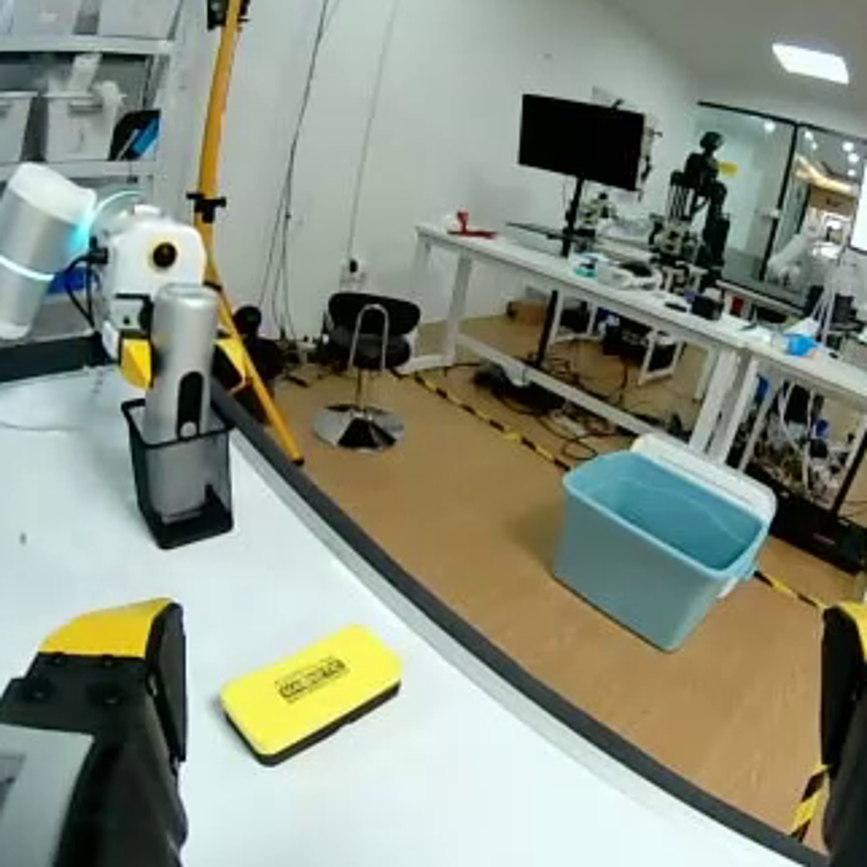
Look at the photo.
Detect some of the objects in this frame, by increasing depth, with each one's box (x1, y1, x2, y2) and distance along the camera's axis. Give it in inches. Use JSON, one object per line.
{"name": "yellow whiteboard eraser", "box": [221, 625, 401, 765], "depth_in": 9.9}
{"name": "black mesh pen holder", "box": [121, 398, 234, 549], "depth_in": 14.7}
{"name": "white storage box", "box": [43, 92, 118, 162], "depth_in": 51.7}
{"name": "blue plastic storage bin", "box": [552, 452, 767, 652], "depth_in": 52.7}
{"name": "black monitor", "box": [517, 94, 644, 188], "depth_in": 90.8}

